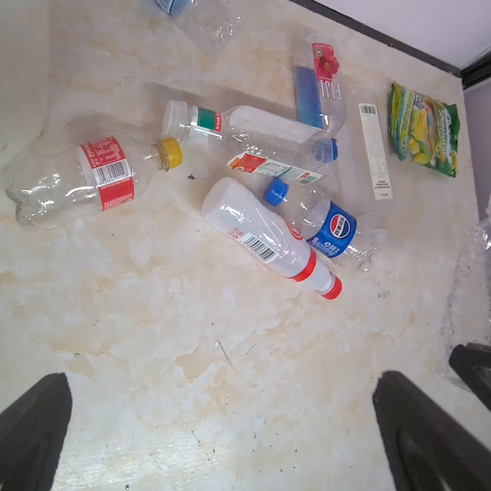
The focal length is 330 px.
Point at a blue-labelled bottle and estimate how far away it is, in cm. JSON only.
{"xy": [342, 238], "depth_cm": 39.5}
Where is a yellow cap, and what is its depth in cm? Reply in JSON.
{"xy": [174, 153], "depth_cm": 33.7}
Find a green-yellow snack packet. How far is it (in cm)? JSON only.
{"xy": [424, 120], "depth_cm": 55.2}
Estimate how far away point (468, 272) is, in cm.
26.1
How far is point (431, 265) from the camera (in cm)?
53.5
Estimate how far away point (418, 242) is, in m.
0.53
